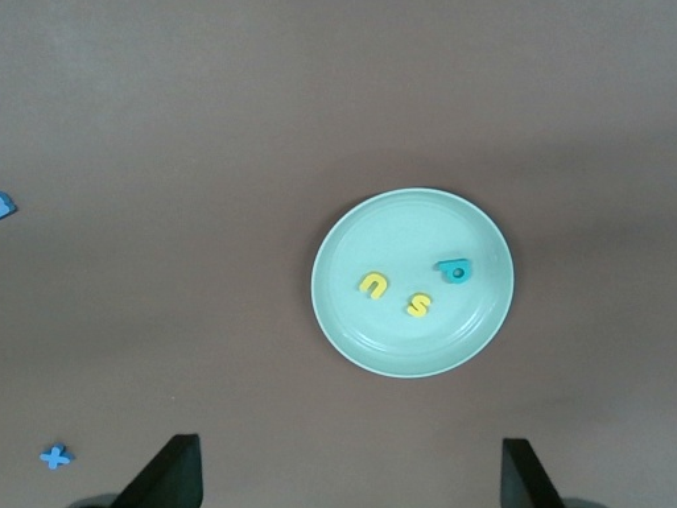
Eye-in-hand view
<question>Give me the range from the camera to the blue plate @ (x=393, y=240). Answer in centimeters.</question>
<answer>50.2 cm, roughly.</answer>
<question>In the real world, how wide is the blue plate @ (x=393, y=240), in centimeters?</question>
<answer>19.6 cm</answer>
